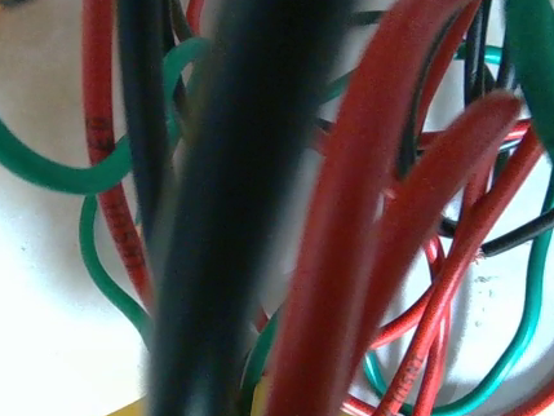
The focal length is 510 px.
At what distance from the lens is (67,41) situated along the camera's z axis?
0.376ft

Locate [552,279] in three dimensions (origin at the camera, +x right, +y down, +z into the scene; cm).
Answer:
(6.6, 1.7, 12.8)

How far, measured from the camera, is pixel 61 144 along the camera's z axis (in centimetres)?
10.9

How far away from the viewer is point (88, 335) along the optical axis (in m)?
0.101

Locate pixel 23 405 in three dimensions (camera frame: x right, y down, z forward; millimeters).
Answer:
(-50, 39, 95)

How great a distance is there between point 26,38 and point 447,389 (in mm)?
124

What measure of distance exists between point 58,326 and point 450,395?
0.284 ft

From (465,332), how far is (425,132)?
0.047m

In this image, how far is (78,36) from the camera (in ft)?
0.378

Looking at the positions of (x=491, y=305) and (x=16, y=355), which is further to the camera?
(x=491, y=305)

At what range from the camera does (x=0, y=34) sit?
11.1cm

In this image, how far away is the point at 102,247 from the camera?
0.106m

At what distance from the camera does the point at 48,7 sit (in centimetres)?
11.5

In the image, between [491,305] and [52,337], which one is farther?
[491,305]

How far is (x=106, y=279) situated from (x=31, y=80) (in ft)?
0.160

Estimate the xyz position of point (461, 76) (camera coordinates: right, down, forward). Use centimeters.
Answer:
(4.5, -3.2, 12.9)

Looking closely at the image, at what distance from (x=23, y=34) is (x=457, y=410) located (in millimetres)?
130

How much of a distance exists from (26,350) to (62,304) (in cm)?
1.2

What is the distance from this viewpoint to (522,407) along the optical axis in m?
0.118

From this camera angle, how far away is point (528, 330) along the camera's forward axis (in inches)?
4.77
